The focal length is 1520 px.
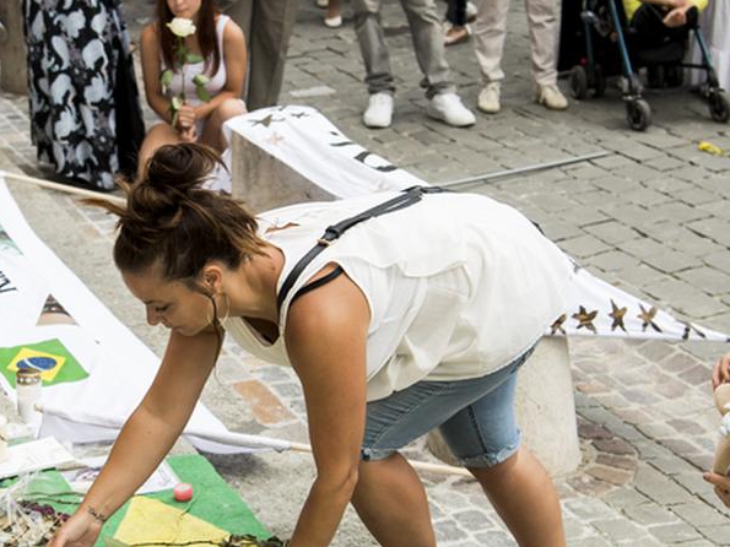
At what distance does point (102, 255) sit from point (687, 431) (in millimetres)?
2565

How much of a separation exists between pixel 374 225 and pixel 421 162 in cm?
469

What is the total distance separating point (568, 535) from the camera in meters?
4.64

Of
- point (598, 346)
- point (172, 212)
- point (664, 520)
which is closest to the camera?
point (172, 212)

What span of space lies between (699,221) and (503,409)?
12.0 ft

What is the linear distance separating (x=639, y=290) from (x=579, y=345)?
0.53 meters

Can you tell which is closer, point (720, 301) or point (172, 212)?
point (172, 212)

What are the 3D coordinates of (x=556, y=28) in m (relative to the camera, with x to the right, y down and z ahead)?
(1.09, -1.40, 8.81)

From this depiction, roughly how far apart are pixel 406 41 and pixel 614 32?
6.32 ft

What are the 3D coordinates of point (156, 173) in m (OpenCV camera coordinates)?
(-0.41, -0.20, 3.00)

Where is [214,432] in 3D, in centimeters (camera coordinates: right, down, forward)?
(-45, 48, 451)

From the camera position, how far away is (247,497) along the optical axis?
4.40 meters

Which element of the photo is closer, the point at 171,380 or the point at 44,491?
the point at 171,380

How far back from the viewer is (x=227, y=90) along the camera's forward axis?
7122 mm

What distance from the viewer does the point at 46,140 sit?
7.45 metres

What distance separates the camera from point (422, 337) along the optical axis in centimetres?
330

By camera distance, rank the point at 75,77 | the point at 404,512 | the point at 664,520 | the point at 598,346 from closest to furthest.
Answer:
1. the point at 404,512
2. the point at 664,520
3. the point at 598,346
4. the point at 75,77

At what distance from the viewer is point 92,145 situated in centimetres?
735

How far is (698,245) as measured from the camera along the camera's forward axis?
6.79 metres

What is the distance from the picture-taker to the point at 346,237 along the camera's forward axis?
3.20 metres

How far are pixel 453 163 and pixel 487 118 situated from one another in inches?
33.3

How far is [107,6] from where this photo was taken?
7.30 m

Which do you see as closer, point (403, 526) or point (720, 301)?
point (403, 526)
